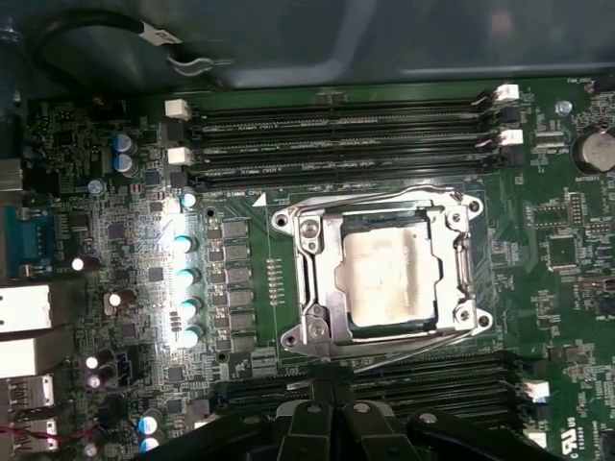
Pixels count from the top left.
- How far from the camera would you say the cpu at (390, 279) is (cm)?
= 17.5
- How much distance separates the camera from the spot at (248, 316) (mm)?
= 171
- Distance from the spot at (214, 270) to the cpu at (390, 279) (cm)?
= 8.2
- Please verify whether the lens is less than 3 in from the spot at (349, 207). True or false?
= false
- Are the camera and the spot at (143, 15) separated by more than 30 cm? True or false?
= false
